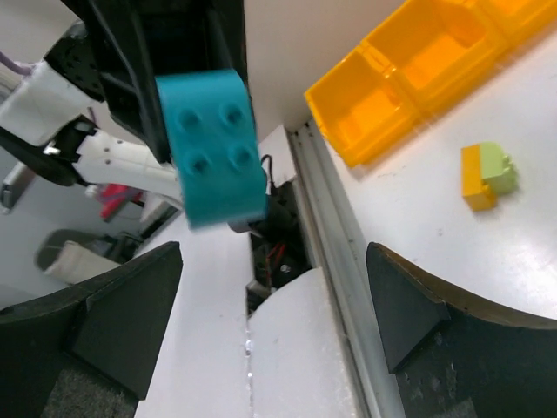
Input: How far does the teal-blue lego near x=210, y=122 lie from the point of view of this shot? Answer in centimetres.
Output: 12.5 centimetres
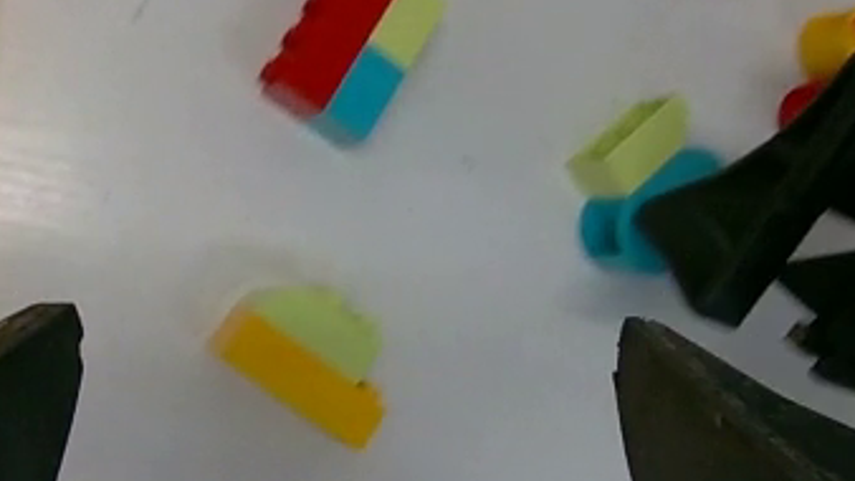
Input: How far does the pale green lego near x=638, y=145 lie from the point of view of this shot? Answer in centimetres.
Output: 40.8 centimetres
